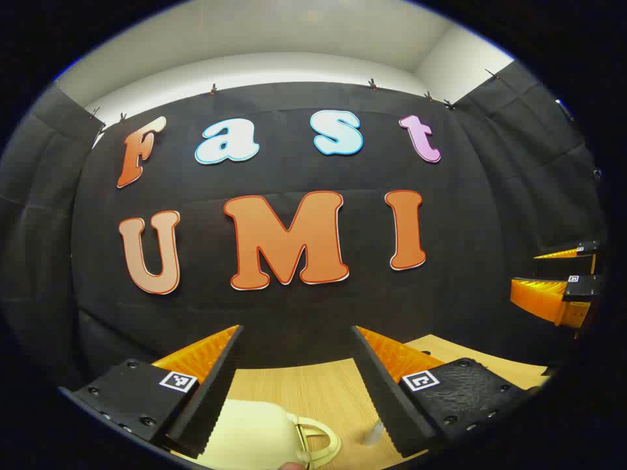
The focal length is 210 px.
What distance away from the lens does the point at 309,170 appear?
576mm

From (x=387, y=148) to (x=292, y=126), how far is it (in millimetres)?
331

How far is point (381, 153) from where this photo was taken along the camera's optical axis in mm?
623

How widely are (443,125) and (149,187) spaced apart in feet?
4.00

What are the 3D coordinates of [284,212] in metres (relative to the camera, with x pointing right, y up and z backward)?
(-0.078, 0.069, -0.551)

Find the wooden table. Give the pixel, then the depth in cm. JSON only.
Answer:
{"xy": [317, 392], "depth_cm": 39.8}

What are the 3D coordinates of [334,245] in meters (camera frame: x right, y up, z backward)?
(0.058, -0.031, -0.563)

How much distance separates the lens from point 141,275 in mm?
466

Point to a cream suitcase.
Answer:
[251, 434]

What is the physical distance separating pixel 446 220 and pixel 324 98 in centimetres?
67.8

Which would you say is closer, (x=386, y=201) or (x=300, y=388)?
(x=300, y=388)

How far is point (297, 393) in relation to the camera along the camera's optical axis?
1.307 feet

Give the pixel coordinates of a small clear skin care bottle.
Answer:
(373, 434)

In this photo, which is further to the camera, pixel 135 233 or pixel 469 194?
pixel 469 194

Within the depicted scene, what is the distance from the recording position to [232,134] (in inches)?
21.32

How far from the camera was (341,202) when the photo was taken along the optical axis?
0.57 m

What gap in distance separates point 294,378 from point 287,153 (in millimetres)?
767

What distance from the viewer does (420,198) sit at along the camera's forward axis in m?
0.63

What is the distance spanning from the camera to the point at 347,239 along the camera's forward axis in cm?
57.9
